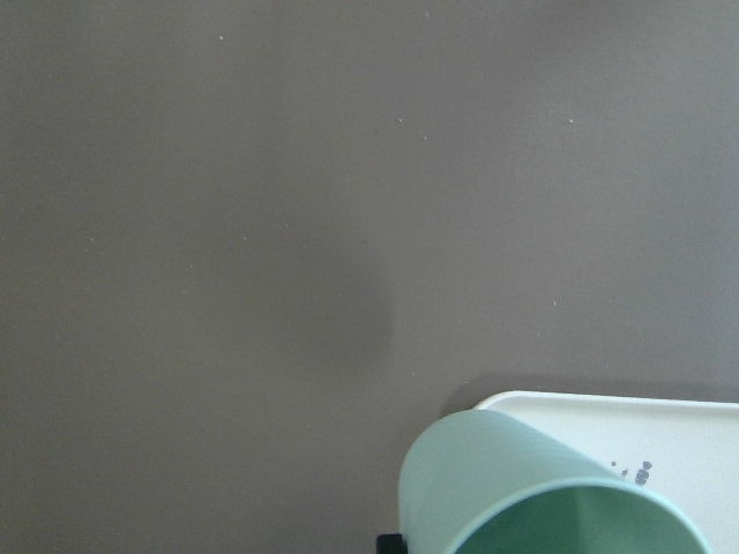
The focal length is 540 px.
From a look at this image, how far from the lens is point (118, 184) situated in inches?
11.32

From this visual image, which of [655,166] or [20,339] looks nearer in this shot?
[20,339]

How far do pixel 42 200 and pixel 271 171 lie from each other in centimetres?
12.1

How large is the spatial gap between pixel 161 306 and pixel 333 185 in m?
0.11

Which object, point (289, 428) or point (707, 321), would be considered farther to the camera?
point (707, 321)

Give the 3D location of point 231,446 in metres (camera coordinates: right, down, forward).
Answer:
(-0.073, 0.088, 0.285)

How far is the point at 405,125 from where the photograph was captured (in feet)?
1.00

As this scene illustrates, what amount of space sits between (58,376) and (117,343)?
0.03 m

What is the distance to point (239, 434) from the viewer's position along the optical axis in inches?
11.24

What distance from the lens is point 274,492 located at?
0.28 m

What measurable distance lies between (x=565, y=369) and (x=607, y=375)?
1.00 inches

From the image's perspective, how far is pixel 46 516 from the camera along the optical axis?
274mm

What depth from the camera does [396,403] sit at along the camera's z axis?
0.29 meters

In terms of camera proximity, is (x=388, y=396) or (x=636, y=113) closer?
(x=388, y=396)

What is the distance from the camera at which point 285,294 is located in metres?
0.29

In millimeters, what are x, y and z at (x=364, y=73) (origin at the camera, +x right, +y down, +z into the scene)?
(-3, -117, 303)

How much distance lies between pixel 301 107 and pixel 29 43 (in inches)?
5.90

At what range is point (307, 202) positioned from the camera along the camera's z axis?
0.30m

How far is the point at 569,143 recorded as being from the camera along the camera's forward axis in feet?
1.02

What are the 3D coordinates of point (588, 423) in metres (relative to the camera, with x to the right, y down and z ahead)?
(0.122, 0.080, 0.301)

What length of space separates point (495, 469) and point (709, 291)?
20.3 cm
